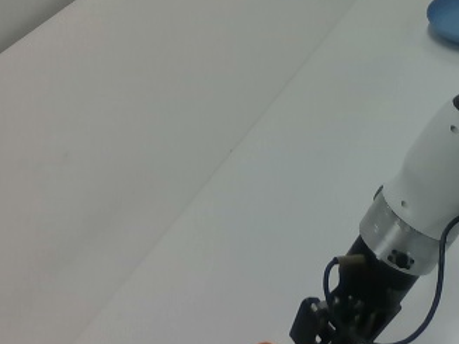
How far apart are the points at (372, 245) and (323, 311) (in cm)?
8.8
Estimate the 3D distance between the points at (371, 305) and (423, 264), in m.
0.070
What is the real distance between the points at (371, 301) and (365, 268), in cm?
3.4
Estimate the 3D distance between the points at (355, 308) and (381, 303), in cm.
3.6
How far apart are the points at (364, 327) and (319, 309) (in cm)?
7.5
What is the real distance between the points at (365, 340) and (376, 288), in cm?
12.2
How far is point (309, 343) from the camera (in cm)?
86.1
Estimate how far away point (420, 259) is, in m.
0.813
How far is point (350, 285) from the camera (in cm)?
84.7
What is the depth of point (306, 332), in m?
0.850
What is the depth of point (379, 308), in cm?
84.8
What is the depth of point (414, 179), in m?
0.790
